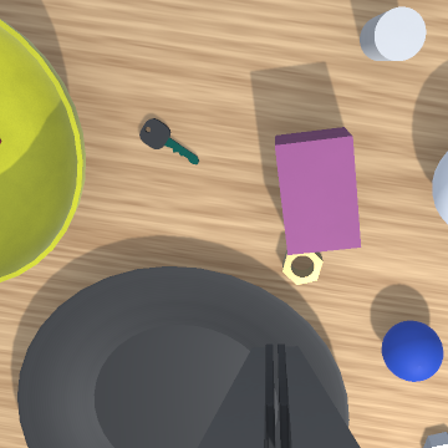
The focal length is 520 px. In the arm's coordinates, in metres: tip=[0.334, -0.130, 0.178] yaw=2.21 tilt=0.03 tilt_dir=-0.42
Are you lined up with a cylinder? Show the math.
Cylinder: at (393, 35)
Going straight down, the gripper lands at: (278, 172)
Offset right in the image ≈ 0.064 m
Offset up in the image ≈ 0.076 m
Image right, in the arm's axes = (cos(yaw), sin(yaw)) = (cos(2.21), sin(2.21)) = (-0.597, 0.803)
Image up, in the arm's axes = (-sin(yaw), cos(yaw)) = (-0.803, -0.597)
Move = offset right × image right + offset up × image up = 0.064 × (-0.597, 0.803) + 0.076 × (-0.803, -0.597) = (-0.099, 0.006) m
Target = tip + move = (0.334, -0.130) + (-0.099, 0.006) = (0.235, -0.124) m
Length of the move = √((-0.099)² + 0.006²) = 0.099 m
Lined up (within 0.02 m)? 0.099 ≥ 0.02, so no
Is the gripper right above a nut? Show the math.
Nut: at (303, 274)
Going straight down, the gripper lands at: (278, 172)
Offset right in the image ≈ 0.015 m
Offset up in the image ≈ -0.082 m
Image right, in the arm's axes = (cos(yaw), sin(yaw)) = (cos(2.21), sin(2.21)) = (-0.597, 0.803)
Image up, in the arm's axes = (-sin(yaw), cos(yaw)) = (-0.803, -0.597)
Move = offset right × image right + offset up × image up = 0.015 × (-0.597, 0.803) + (-0.082) × (-0.803, -0.597) = (0.057, 0.061) m
Target = tip + move = (0.334, -0.130) + (0.057, 0.061) = (0.391, -0.069) m
Length of the move = √(0.057² + 0.061²) = 0.083 m
Lined up (within 0.02 m)? 0.083 ≥ 0.02, so no
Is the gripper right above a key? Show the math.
Key: at (163, 138)
Going straight down, the gripper lands at: (278, 172)
Offset right in the image ≈ -0.078 m
Offset up in the image ≈ 0.018 m
Image right, in the arm's axes = (cos(yaw), sin(yaw)) = (cos(2.21), sin(2.21)) = (-0.597, 0.803)
Image up, in the arm's axes = (-sin(yaw), cos(yaw)) = (-0.803, -0.597)
Move = offset right × image right + offset up × image up = -0.078 × (-0.597, 0.803) + 0.018 × (-0.803, -0.597) = (0.032, -0.073) m
Target = tip + move = (0.334, -0.130) + (0.032, -0.073) = (0.366, -0.203) m
Length of the move = √(0.032² + (-0.073)²) = 0.080 m
Lined up (within 0.02 m)? 0.080 ≥ 0.02, so no
